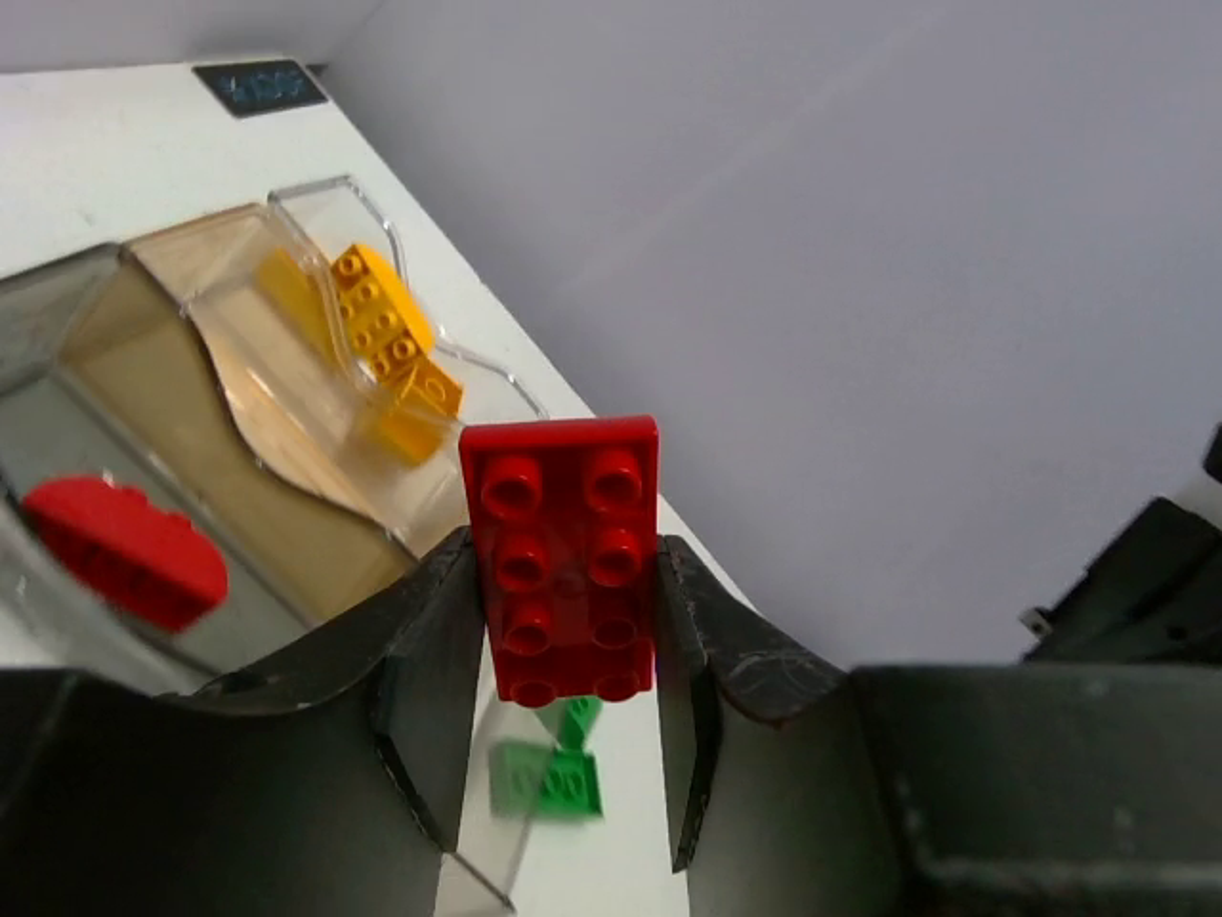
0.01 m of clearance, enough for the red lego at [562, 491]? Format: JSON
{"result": false}
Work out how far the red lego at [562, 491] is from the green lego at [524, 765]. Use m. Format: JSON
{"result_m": 0.271}
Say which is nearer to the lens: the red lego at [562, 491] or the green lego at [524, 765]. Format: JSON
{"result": "red lego"}
